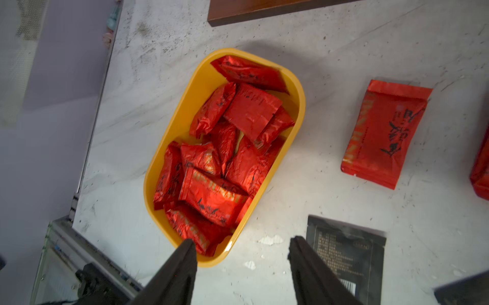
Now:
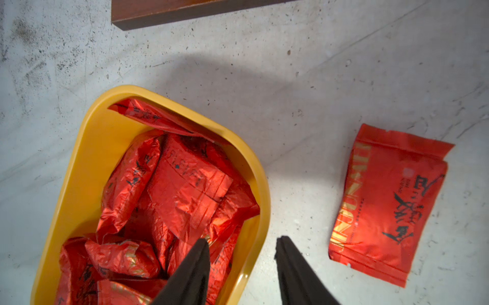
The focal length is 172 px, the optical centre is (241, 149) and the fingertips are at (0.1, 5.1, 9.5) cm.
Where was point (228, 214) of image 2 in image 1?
[275, 127]
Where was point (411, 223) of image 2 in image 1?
[400, 140]
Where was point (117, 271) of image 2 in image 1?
[197, 165]
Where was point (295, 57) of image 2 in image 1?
[328, 41]
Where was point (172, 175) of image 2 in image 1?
[244, 100]
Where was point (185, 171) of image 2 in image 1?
[253, 98]
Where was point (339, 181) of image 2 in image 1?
[353, 121]
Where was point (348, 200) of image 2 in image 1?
[357, 129]
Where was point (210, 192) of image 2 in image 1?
[267, 110]
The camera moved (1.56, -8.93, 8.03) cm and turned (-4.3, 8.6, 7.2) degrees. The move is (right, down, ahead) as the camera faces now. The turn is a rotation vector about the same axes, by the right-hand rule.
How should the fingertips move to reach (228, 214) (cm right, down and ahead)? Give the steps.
Match in image 1: (275, 127)
Lens distortion: small
With the camera's turn undone = (275, 127) rotated by (4.3, -8.6, -7.2) degrees = (245, 112)
Parallax in y = 112 - 214 = -102 px
Pixels from centre = 112 - 149 = -37 px
Depth = (focal length * move down - pixels from centre * move ahead) / parallax = (172 * (-8.93) - (-37) * 8.03) / (-102) = (-1535.96 - (-297.11)) / (-102) = -1238.85 / (-102) = 12.1 cm
Right of the camera: about -0.9 cm
Down from the camera: about 4.4 cm
From the fingertips = (right, down, depth) - fingertips = (-0.9, 4.4, 12.1) - (0.1, 5.1, 9.5) = (-1.0, -0.7, 2.6) cm
Between the fingers? no
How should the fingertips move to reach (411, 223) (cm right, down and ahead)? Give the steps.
Match in image 1: (400, 140)
Lens distortion: small
With the camera's turn undone = (400, 140) rotated by (4.3, -8.6, -7.2) degrees = (356, 112)
Parallax in y = 112 - 223 = -111 px
Pixels from centre = 112 - 149 = -37 px
Depth = (focal length * move down - pixels from centre * move ahead) / parallax = (172 * (-8.93) - (-37) * 8.03) / (-111) = (-1535.96 - (-297.11)) / (-111) = -1238.85 / (-111) = 11.2 cm
Right of the camera: about 11.2 cm
Down from the camera: about 4.5 cm
From the fingertips = (right, down, depth) - fingertips = (11.2, 4.5, 11.2) - (0.1, 5.1, 9.5) = (11.1, -0.6, 1.7) cm
Between the fingers? no
